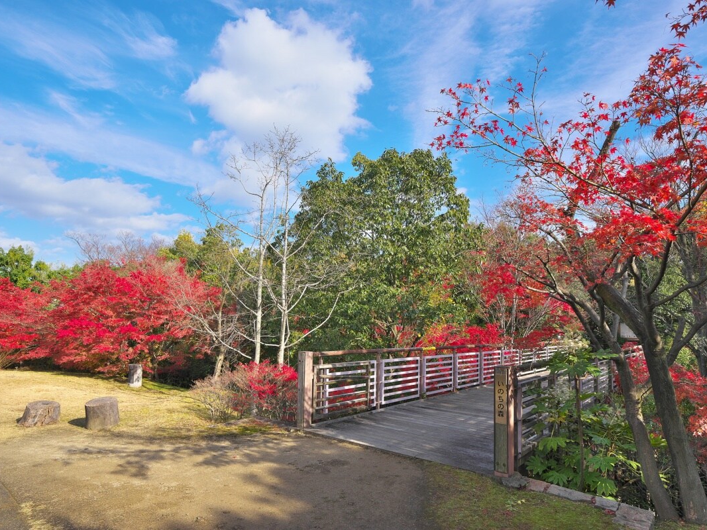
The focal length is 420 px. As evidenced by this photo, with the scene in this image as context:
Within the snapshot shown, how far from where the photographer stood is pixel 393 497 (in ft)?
12.3

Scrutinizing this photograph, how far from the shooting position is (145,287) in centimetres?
1145

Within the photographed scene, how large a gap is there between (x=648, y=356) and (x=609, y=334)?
0.41 m

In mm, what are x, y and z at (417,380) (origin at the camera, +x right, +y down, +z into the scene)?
(1282, 2311, 8472)

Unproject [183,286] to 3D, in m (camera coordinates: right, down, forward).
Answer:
(-4.45, 0.56, 11.03)

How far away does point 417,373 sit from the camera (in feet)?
27.7

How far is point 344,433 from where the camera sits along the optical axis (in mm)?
5804

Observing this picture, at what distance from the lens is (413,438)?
5.61 m

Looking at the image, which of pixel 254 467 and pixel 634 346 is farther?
pixel 634 346

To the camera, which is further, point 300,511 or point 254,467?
point 254,467

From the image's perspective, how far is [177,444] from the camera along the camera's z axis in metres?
5.33

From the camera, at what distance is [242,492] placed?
3766mm

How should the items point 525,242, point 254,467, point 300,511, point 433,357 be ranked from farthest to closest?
1. point 433,357
2. point 525,242
3. point 254,467
4. point 300,511

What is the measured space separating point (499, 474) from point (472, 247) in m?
6.37

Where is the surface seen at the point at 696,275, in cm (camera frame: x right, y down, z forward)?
(721, 22, 900)

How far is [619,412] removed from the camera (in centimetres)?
619

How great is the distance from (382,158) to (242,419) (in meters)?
6.65

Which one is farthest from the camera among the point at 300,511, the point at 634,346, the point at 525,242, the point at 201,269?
the point at 201,269

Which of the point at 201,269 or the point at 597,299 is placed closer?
the point at 597,299

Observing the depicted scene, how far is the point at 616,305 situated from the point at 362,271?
5.63m

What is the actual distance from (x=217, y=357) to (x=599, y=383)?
991 cm

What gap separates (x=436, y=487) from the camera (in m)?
4.03

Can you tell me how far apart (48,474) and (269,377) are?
3.46 m
